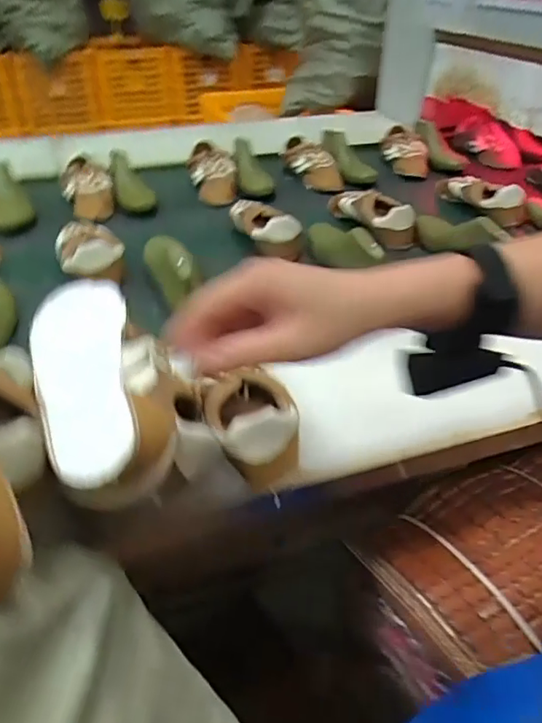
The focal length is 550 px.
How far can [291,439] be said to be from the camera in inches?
19.63

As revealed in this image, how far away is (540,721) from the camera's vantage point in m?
0.413

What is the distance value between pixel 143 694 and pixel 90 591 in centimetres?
7.9

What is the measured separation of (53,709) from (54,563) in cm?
9.2

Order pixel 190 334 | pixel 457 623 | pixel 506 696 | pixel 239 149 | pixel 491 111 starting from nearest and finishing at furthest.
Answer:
pixel 190 334 → pixel 506 696 → pixel 457 623 → pixel 239 149 → pixel 491 111

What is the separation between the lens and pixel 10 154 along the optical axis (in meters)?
1.420

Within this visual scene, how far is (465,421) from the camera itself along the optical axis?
0.578 metres

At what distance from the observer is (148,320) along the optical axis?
2.982 ft

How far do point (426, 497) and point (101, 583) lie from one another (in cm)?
44.0

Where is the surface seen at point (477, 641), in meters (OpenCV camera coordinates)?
(0.203, 0.274, 0.544)

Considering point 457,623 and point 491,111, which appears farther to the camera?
point 491,111

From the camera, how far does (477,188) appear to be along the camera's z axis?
1.152 meters

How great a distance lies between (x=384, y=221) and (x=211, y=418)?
2.137 feet

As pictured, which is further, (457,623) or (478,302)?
(457,623)

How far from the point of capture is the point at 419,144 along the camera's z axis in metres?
1.507

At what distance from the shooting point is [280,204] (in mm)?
1270

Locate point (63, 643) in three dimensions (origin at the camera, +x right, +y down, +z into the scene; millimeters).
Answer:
(-137, 185, 364)

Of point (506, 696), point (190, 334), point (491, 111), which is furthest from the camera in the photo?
point (491, 111)

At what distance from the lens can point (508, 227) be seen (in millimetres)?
1147

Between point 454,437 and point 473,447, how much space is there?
0.038 meters

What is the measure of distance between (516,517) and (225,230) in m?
0.887

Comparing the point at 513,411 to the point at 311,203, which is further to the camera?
the point at 311,203

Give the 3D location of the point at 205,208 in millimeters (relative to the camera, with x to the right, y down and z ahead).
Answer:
(-146, -342, 1243)
